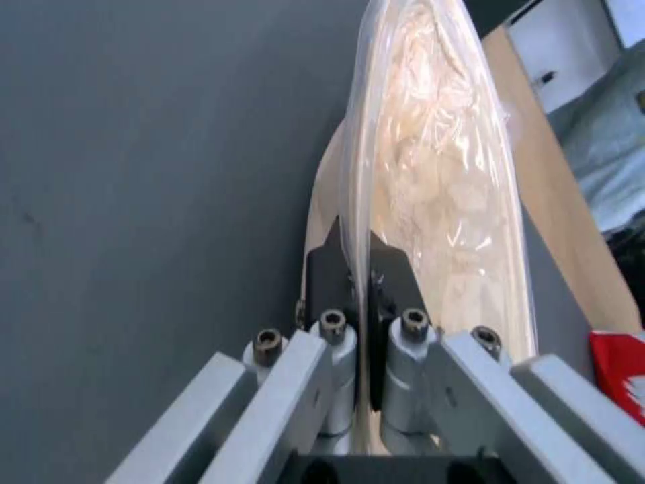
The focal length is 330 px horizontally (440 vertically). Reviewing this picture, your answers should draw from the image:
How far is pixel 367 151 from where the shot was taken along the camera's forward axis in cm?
11.9

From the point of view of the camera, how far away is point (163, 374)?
0.430 ft

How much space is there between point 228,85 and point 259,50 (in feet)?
0.106

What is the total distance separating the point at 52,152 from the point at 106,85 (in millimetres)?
31

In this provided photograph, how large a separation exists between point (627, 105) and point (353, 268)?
1.289 m

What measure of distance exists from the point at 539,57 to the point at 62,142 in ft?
9.905

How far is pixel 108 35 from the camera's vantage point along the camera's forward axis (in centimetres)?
14.2

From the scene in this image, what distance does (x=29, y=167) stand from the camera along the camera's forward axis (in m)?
0.117

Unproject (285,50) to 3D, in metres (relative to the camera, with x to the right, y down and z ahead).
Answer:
(-0.022, -0.093, 0.208)

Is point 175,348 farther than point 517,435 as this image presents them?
Yes

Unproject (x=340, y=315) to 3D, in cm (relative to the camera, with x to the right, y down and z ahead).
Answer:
(0.6, 1.6, 9.8)

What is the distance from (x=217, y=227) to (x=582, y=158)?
4.221 ft

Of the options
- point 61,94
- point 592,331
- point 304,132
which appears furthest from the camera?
point 592,331

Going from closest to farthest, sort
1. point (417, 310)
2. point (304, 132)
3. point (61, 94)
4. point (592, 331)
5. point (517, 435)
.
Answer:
1. point (517, 435)
2. point (417, 310)
3. point (61, 94)
4. point (304, 132)
5. point (592, 331)

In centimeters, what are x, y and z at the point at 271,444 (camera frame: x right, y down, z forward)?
(-0.9, 2.8, 6.1)

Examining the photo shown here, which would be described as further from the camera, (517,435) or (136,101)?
(136,101)

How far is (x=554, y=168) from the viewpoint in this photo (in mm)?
601

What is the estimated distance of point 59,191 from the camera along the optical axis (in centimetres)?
12.1

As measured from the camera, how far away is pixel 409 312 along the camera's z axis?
0.097 meters

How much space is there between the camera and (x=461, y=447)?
7.8 centimetres

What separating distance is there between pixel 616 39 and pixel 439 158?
9.580ft

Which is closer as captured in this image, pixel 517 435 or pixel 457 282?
pixel 517 435

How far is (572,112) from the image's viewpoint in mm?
1155
